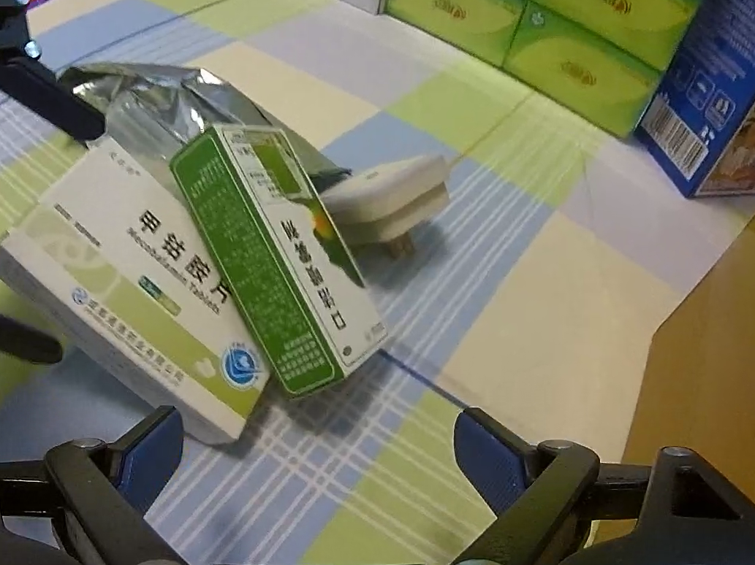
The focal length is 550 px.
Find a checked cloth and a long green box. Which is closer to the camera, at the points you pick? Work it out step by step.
Checked cloth: pixel (503, 248), depth ≈ 32.3 cm
Long green box: pixel (276, 255), depth ≈ 21.0 cm
Compare the depths: 21.0 < 32.3
Closer: long green box
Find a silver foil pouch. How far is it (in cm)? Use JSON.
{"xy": [167, 102], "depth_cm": 30.1}
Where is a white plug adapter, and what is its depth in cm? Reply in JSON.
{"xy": [386, 201], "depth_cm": 25.6}
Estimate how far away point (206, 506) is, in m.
0.211
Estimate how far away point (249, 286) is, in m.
0.218
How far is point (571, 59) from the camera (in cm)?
40.7
